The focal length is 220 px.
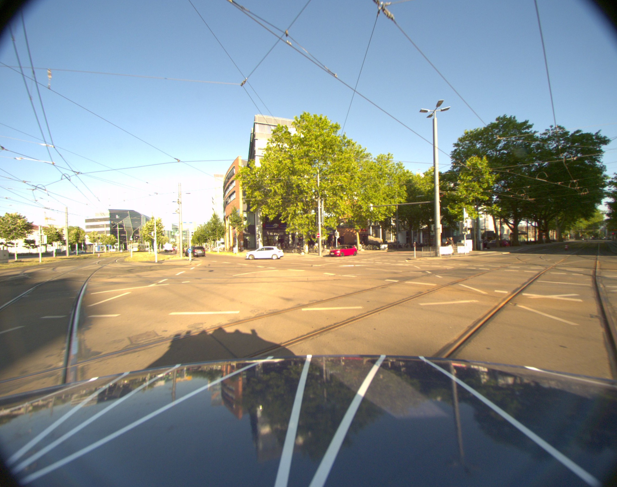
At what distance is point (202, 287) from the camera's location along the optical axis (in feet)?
28.4

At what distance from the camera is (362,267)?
48.8 feet

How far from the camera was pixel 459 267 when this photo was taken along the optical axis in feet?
44.9

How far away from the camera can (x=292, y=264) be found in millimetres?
16750

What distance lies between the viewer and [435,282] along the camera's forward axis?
8.67 meters

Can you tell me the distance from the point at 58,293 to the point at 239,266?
921 centimetres

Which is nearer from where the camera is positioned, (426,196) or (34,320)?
(34,320)

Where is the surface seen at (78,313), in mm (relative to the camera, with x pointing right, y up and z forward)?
(-6021, -1838, 5730)

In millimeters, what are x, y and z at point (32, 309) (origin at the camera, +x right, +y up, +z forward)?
(-7801, -1879, 6187)

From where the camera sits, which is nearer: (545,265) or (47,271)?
(545,265)

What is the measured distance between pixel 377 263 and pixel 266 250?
11877mm

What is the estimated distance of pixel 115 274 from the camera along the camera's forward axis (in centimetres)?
1384

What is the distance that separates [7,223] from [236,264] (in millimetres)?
30769

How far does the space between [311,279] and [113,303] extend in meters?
6.97

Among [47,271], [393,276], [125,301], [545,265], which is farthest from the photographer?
[47,271]

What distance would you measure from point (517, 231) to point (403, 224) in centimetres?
2040

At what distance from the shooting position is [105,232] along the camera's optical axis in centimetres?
6558

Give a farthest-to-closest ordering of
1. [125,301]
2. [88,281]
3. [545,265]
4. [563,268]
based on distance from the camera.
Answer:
1. [545,265]
2. [563,268]
3. [88,281]
4. [125,301]

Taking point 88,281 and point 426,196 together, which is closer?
point 88,281

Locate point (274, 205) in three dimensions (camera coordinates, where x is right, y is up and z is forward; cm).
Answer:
(-499, 563, 3206)

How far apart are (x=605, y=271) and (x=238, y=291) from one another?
17494 mm

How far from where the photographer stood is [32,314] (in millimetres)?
5733

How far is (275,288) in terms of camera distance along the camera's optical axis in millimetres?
8242
